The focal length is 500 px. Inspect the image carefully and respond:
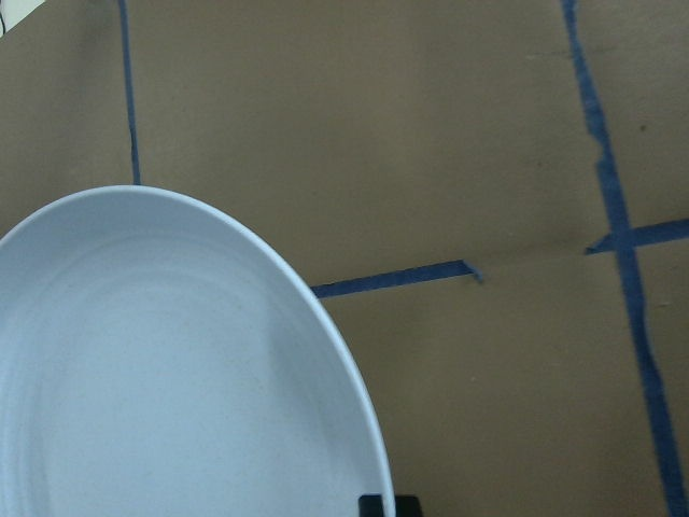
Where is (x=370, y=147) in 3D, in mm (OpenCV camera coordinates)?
(18, -78, 354)

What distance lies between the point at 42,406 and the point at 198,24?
0.364 meters

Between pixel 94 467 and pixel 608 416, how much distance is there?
0.257 metres

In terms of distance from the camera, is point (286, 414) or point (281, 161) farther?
point (281, 161)

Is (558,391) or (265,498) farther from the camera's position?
(558,391)

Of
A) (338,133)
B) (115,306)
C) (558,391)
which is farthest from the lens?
(338,133)

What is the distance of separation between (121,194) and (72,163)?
43.2cm

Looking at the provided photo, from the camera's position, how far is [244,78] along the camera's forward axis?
0.419 metres

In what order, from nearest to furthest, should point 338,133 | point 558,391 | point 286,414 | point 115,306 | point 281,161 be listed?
point 286,414 → point 115,306 → point 558,391 → point 338,133 → point 281,161

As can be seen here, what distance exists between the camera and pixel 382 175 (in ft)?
1.142

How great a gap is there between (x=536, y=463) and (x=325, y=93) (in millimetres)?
288

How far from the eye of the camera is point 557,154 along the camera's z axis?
290 millimetres

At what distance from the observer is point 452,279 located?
1.046ft

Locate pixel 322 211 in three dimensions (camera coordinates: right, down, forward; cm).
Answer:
(-1.8, -3.4, 37.3)

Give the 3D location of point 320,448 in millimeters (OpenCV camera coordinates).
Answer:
(-9, 65, 169)

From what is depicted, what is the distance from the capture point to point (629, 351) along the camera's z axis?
0.268 meters

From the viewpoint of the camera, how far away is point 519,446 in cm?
29.4

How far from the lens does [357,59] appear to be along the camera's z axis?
0.363 metres

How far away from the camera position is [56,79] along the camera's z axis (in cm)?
57.0

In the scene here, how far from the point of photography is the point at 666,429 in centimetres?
25.8

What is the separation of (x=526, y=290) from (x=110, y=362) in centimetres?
22.5

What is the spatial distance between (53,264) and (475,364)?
0.772 feet

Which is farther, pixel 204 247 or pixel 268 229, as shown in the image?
pixel 268 229
